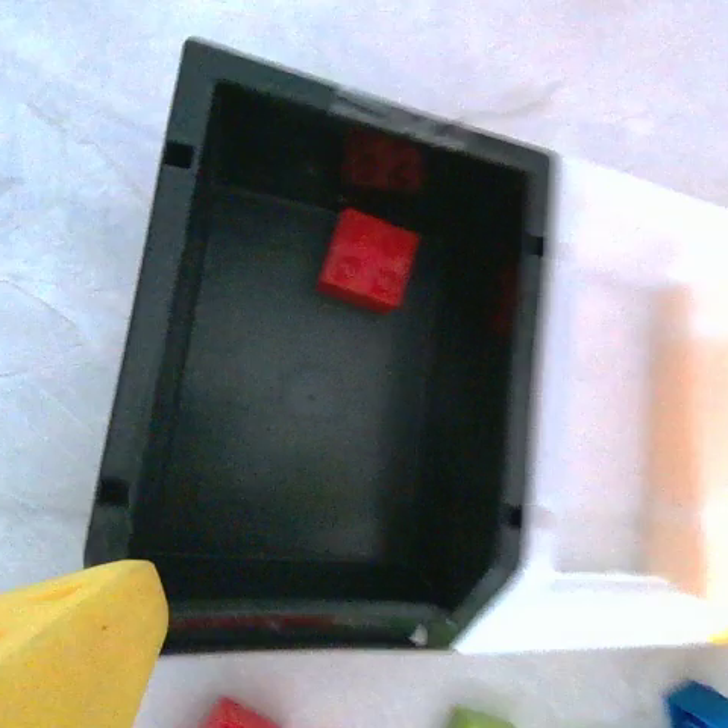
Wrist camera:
Relative to the gripper's current aim, how far over and up or down is the blue lego at pixel (695, 706)? [inches] No need to be exact. Answer: right 5, down 8
Compute the distance between the fingertips and the red lego at pixel (367, 264). [inches] No need to be exact. Answer: 7
How far is the blue lego at pixel (695, 706) in front of your fingers, counting only the gripper's forward direction? [inches] No need to be exact. Answer: 5
